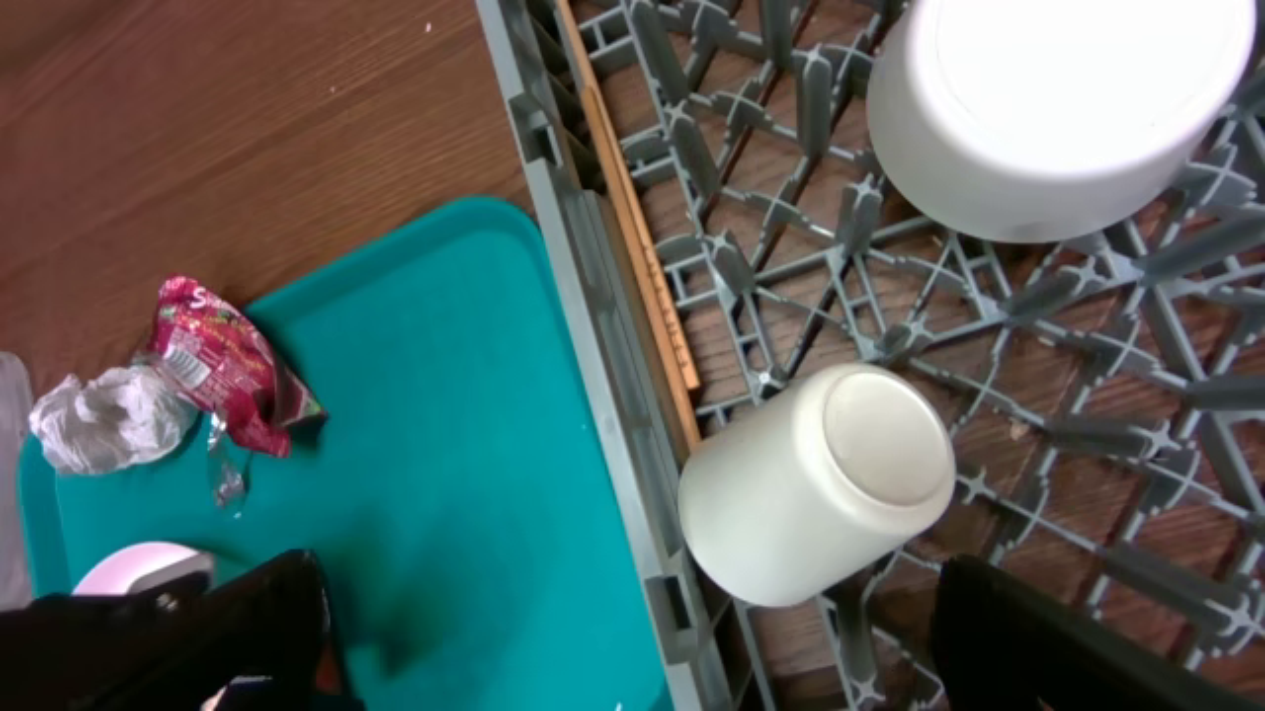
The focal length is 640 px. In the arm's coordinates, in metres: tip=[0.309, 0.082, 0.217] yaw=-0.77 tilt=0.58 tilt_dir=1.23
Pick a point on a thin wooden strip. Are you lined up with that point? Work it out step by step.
Thin wooden strip: pixel (633, 236)
Going straight down, the gripper lands at: (725, 490)
Gap right in the image ≈ -0.053 m
Gap up in the image ≈ 0.110 m
Image right, in the arm's axes = (cos(yaw), sin(yaw)) = (cos(-0.77), sin(-0.77)) = (0.718, -0.696)
Image up, in the arm's axes = (-sin(yaw), cos(yaw)) = (0.696, 0.718)
Move = gap right * image right + gap up * image up = -0.053 * (0.718, -0.696) + 0.110 * (0.696, 0.718) = (0.039, 0.116) m
New position = tip + move = (0.309, 0.082) + (0.039, 0.116) = (0.348, 0.198) m
Distance to move = sqrt(0.039^2 + 0.116^2) = 0.122 m
Lined up (within 0.02 m)? 0.122 >= 0.02, so no
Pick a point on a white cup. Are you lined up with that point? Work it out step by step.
White cup: pixel (811, 484)
Going straight down, the gripper lands at: (725, 490)
Gap right in the image ≈ 0.028 m
Gap up in the image ≈ 0.005 m
Image right, in the arm's axes = (cos(yaw), sin(yaw)) = (cos(-0.77), sin(-0.77)) = (0.718, -0.696)
Image up, in the arm's axes = (-sin(yaw), cos(yaw)) = (0.696, 0.718)
Move = gap right * image right + gap up * image up = 0.028 * (0.718, -0.696) + 0.005 * (0.696, 0.718) = (0.024, -0.016) m
New position = tip + move = (0.309, 0.082) + (0.024, -0.016) = (0.333, 0.066) m
Distance to move = sqrt(0.024^2 + (-0.016)^2) = 0.029 m
Lined up (within 0.02 m)? 0.029 >= 0.02, so no
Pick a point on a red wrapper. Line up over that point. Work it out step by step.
Red wrapper: pixel (218, 366)
Going straight down, the gripper lands at: (725, 490)
Gap right in the image ≈ -0.308 m
Gap up in the image ≈ 0.050 m
Image right, in the arm's axes = (cos(yaw), sin(yaw)) = (cos(-0.77), sin(-0.77)) = (0.718, -0.696)
Image up, in the arm's axes = (-sin(yaw), cos(yaw)) = (0.696, 0.718)
Move = gap right * image right + gap up * image up = -0.308 * (0.718, -0.696) + 0.050 * (0.696, 0.718) = (-0.186, 0.250) m
New position = tip + move = (0.309, 0.082) + (-0.186, 0.250) = (0.123, 0.332) m
Distance to move = sqrt((-0.186)^2 + 0.250^2) = 0.312 m
Lined up before the move (within 0.02 m)? 0.312 >= 0.02, so no
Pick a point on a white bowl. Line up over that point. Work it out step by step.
White bowl: pixel (1050, 99)
Going straight down, the gripper lands at: (725, 490)
Gap right in the image ≈ 0.104 m
Gap up in the image ≈ 0.126 m
Image right, in the arm's axes = (cos(yaw), sin(yaw)) = (cos(-0.77), sin(-0.77)) = (0.718, -0.696)
Image up, in the arm's axes = (-sin(yaw), cos(yaw)) = (0.696, 0.718)
Move = gap right * image right + gap up * image up = 0.104 * (0.718, -0.696) + 0.126 * (0.696, 0.718) = (0.162, 0.018) m
New position = tip + move = (0.309, 0.082) + (0.162, 0.018) = (0.471, 0.100) m
Distance to move = sqrt(0.162^2 + 0.018^2) = 0.163 m
Lined up before the move (within 0.02 m)? 0.163 >= 0.02, so no
